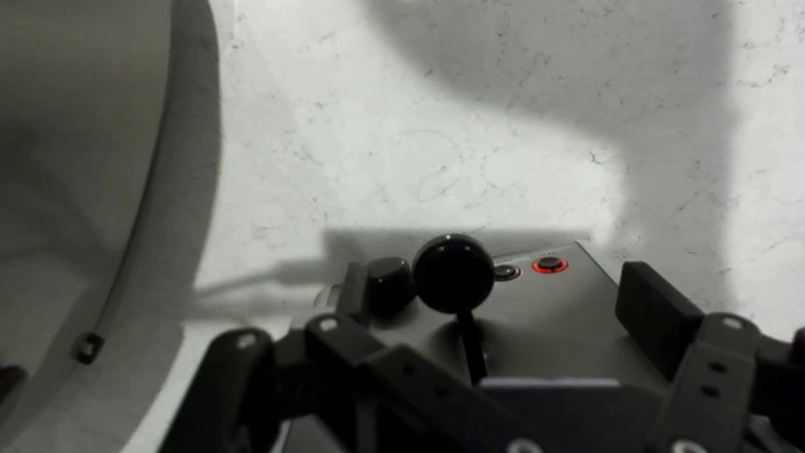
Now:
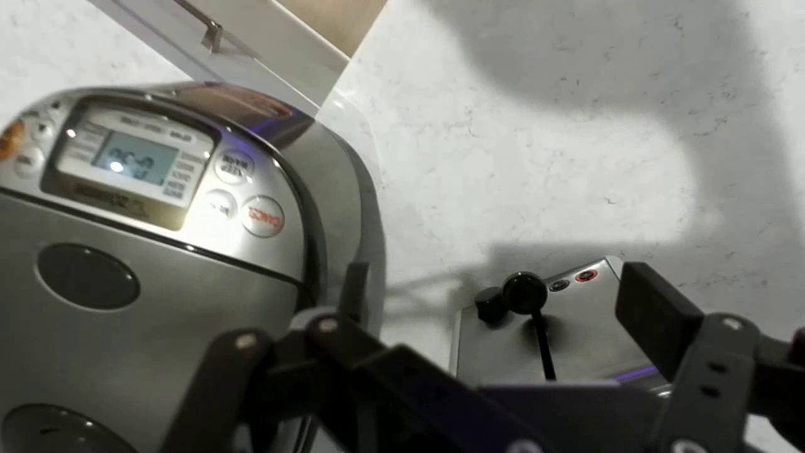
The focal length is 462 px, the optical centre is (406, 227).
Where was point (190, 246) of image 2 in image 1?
out of view
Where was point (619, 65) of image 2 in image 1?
out of view
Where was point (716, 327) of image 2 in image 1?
on the gripper
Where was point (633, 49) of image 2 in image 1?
out of view
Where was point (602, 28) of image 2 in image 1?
out of view
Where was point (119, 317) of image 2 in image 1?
out of view
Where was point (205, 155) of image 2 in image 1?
out of view
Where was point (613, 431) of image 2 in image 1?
on the gripper
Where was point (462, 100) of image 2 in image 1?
out of view
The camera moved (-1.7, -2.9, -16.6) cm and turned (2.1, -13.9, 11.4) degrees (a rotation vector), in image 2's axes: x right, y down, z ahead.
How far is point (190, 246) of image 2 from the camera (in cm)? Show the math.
In image 1: out of view, so can't triangulate
Estimated depth ≈ 24.3 cm
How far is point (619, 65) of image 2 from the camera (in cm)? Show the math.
In image 1: out of view, so can't triangulate
Estimated depth ≈ 35.0 cm
